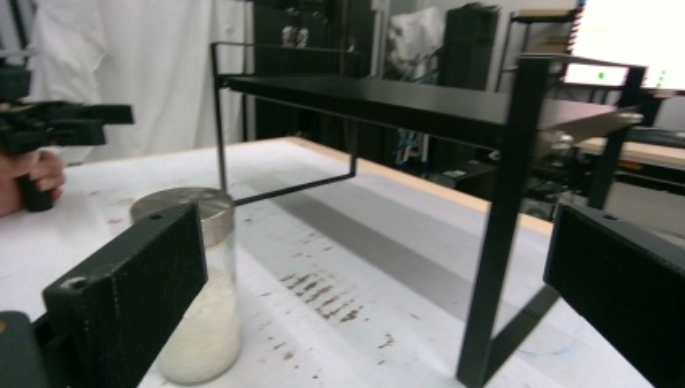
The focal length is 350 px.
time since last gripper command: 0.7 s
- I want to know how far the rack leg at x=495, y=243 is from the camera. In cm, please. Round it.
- 17cm.
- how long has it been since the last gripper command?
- 0.7 seconds
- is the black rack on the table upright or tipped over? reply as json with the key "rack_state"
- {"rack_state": "upright"}
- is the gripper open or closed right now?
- it's open
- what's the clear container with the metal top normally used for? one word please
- storage
